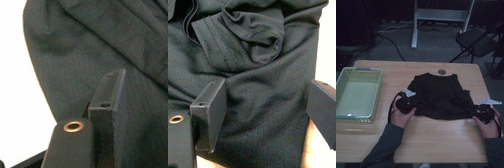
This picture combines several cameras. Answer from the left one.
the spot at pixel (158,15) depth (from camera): 15.7 centimetres
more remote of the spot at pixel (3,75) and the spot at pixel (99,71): the spot at pixel (3,75)
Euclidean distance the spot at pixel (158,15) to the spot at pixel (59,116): 9.8 centimetres
